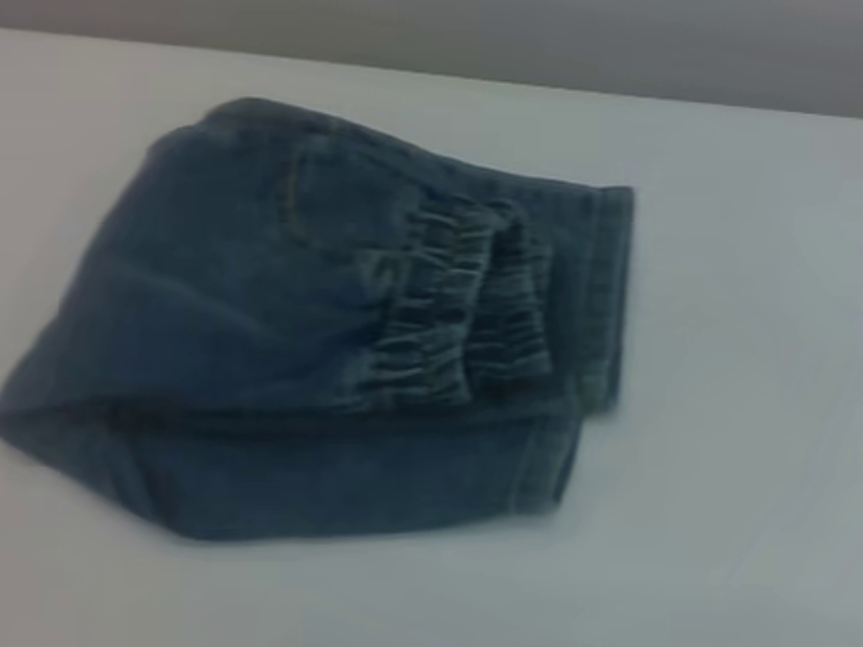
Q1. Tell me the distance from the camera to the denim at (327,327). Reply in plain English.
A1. Along the camera's viewing axis, the denim at (327,327) is 55.4 cm out.

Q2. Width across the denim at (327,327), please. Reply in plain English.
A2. The span of the denim at (327,327) from edge to edge is 26.7 cm.

